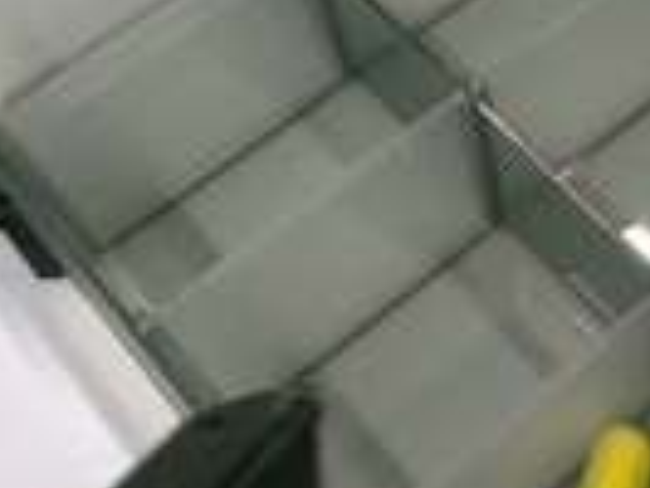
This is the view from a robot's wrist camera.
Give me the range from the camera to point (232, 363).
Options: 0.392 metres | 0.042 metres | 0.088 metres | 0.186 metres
0.186 metres
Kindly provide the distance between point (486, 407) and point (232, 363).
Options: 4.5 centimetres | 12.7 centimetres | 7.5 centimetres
4.5 centimetres
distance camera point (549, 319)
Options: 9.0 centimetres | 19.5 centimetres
19.5 centimetres
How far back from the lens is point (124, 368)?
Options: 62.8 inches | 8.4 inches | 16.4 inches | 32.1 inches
8.4 inches
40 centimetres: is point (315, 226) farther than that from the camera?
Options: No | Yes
No
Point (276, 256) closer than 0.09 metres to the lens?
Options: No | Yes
No
